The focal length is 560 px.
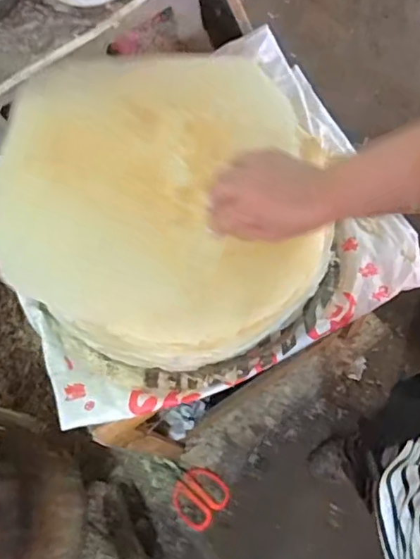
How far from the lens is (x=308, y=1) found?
1.589 m

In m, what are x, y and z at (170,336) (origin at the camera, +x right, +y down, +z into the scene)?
(-0.045, 0.065, 0.638)

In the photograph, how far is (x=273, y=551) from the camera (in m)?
1.216

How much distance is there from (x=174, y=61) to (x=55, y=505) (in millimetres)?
622

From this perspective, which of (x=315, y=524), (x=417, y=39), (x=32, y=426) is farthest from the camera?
(x=417, y=39)

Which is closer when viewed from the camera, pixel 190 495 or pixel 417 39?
pixel 190 495

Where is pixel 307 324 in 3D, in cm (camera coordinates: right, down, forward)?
(12.1, 5.6, 68.0)

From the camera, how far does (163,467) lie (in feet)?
3.658

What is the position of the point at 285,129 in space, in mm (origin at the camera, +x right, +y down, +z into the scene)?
(83, -166, 610)

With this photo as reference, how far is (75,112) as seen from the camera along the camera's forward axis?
2.157ft

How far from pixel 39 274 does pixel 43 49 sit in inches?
12.33

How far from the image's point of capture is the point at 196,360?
660 millimetres

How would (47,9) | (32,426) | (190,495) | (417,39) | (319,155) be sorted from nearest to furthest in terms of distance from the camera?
(319,155) → (47,9) → (32,426) → (190,495) → (417,39)

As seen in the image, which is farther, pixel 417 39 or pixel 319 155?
pixel 417 39

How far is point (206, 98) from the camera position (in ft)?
2.121

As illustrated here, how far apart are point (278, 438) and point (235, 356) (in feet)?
2.196

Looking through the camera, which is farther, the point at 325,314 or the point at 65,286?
the point at 325,314

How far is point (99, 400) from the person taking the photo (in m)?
0.659

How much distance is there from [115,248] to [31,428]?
42.6 centimetres

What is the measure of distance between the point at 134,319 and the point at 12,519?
28.0 centimetres

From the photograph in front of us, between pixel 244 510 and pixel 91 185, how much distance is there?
897 millimetres

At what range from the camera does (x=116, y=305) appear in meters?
0.613

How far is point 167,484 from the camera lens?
1.109m
